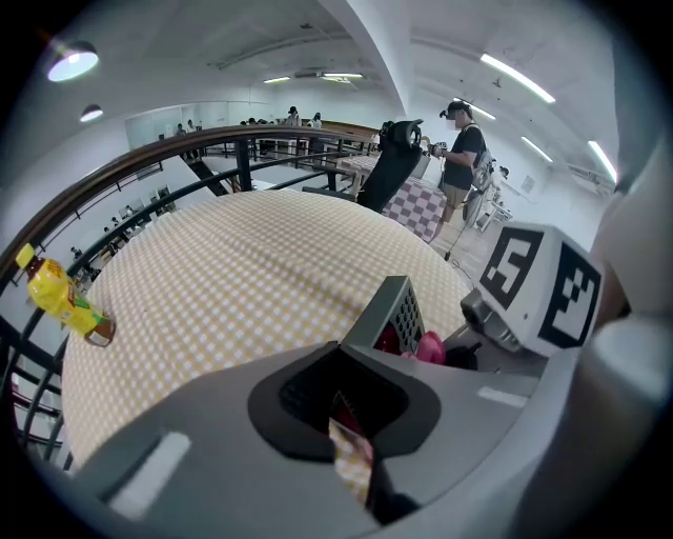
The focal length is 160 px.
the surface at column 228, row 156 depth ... 4.22 m
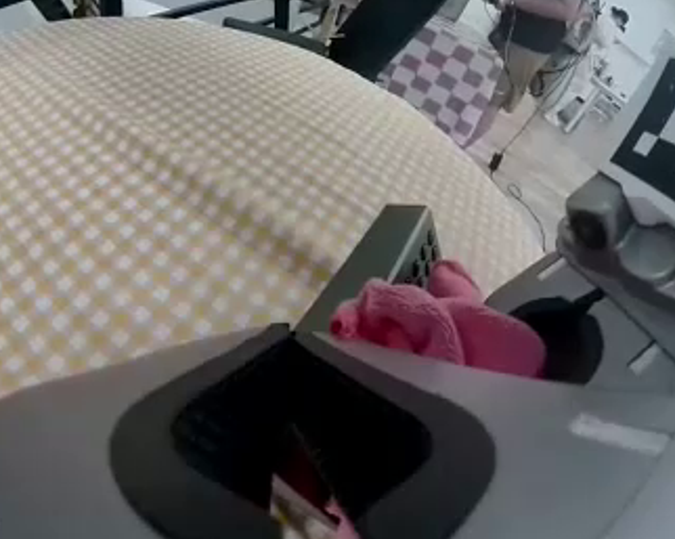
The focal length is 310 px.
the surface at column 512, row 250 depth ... 0.42 m
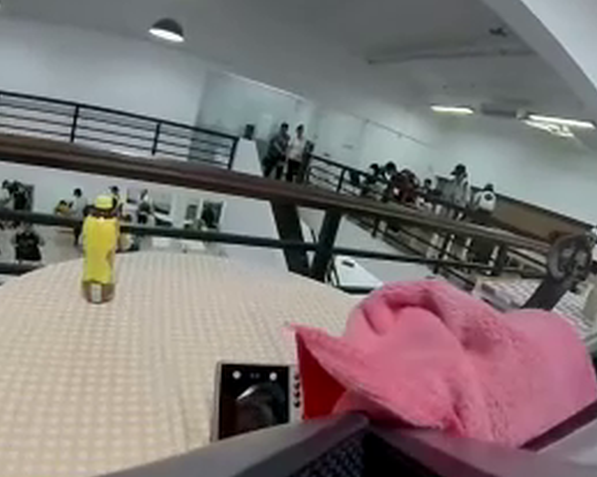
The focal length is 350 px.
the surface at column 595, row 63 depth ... 1.79 m
